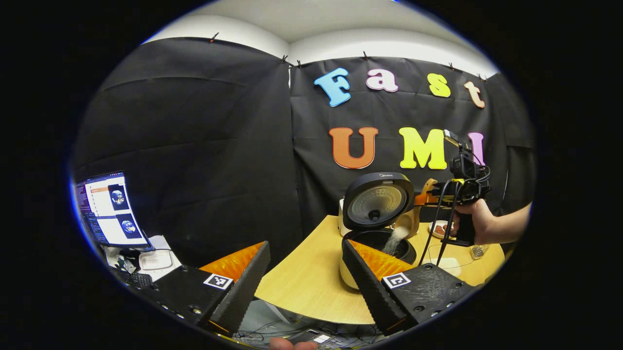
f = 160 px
Report the depth difference of the surface at [297, 161] with respect to the surface at [251, 218]. [centimetres]
Just about 25.3 centimetres.
Is the surface at [361, 181] farther from the camera than the surface at [231, 182], or is it the other way around?
The surface at [231, 182] is further.
Distance from the surface at [307, 277] to the surface at [278, 64] in centimetres?
I get 138.0 centimetres.
Depth of the surface at [307, 277] from the viewer in centimetres?
I'd say 41.5 centimetres.
I want to know how far the surface at [379, 107] is from the camera. [centimetres]
Maybe 83.2 centimetres.
Distance of the surface at [278, 64] from the lens in centimetres?
I'd say 82.5 centimetres.
